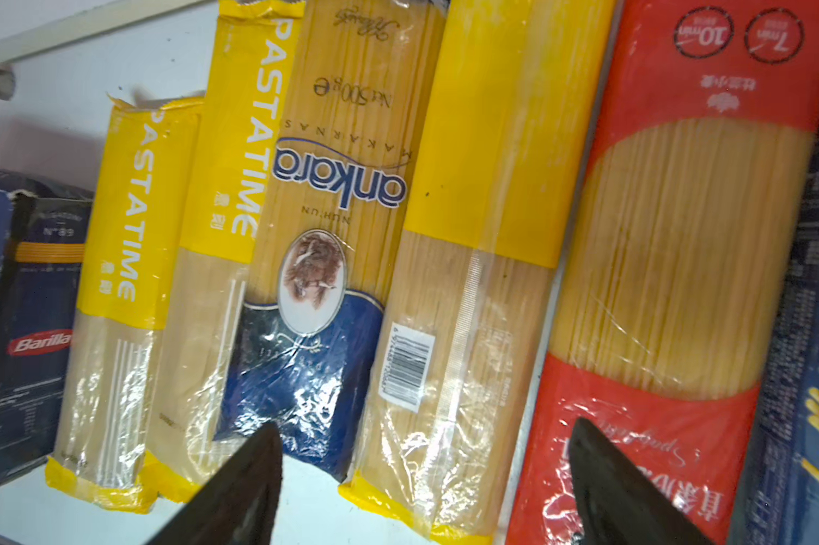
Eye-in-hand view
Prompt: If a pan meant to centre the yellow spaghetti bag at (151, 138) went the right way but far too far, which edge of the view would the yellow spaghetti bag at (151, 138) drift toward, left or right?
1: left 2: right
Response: 2: right

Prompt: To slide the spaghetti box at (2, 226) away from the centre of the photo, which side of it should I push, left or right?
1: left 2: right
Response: 2: right

